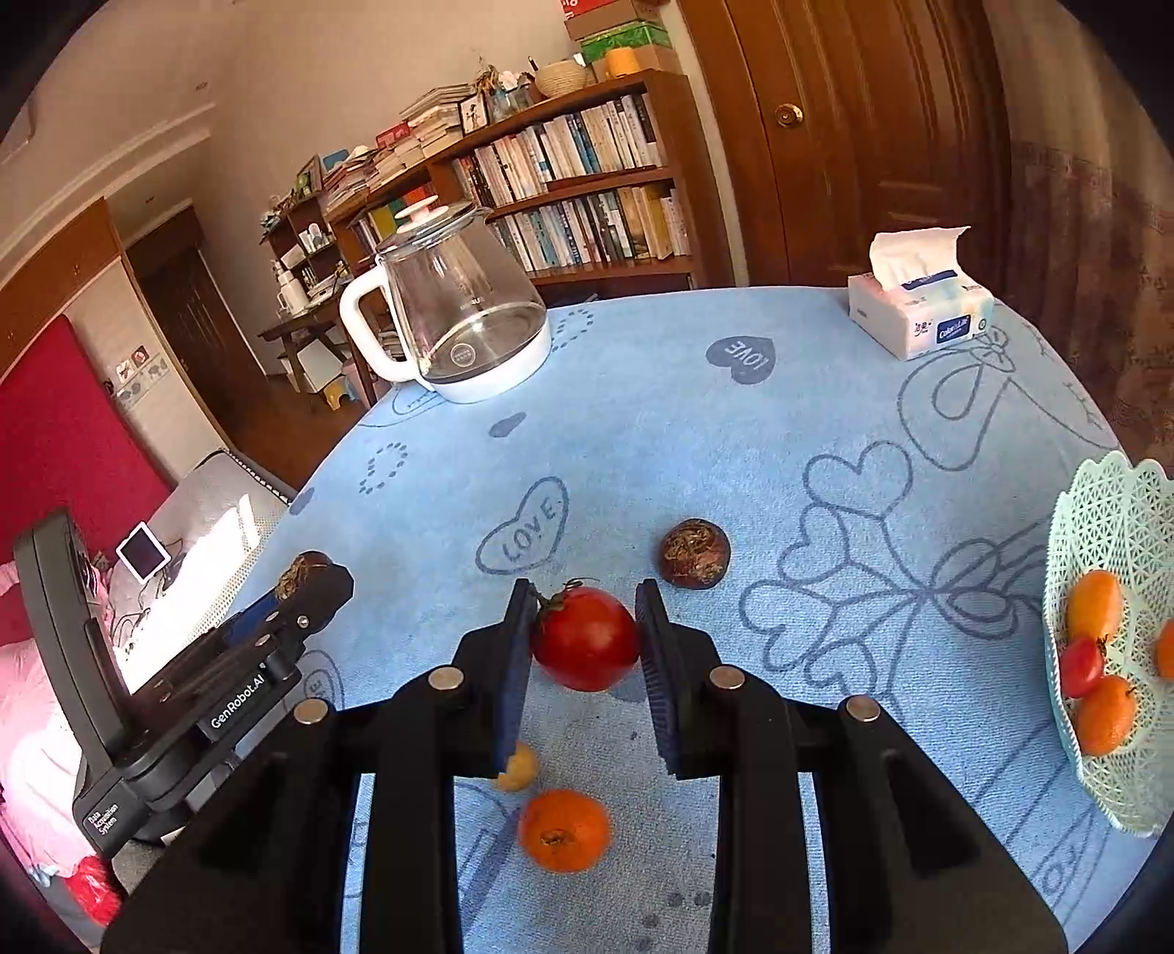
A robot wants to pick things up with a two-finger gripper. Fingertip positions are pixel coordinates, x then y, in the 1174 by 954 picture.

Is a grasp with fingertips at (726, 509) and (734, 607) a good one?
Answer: No

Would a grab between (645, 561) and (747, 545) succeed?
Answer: Yes

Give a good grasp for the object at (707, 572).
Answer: [[642, 568], [749, 546]]

